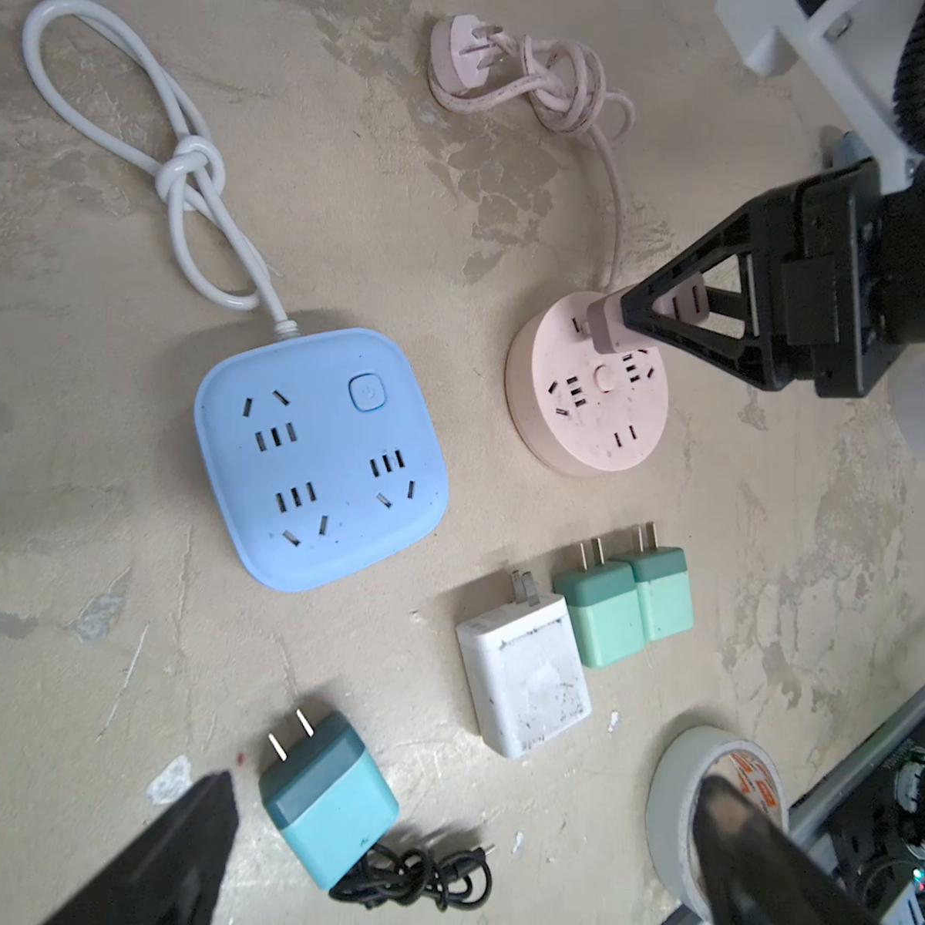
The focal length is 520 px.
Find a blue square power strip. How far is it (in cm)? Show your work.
Position in the image: (322, 454)
Opposite edges: (214, 491), (430, 419)
Size in pixels = sqrt((430 - 214)**2 + (491 - 419)**2) = 228 px
Actual size ~ 9.6 cm
Depth = focal length * actual size / size in pixels = 520 * 9.6 / 228 = 21.9 cm
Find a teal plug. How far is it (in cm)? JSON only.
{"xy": [600, 592], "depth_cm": 28.0}
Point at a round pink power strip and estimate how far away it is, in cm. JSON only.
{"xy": [590, 402], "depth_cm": 29.3}
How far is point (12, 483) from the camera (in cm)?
20.0
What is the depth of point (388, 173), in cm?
29.2
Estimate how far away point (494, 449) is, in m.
0.29
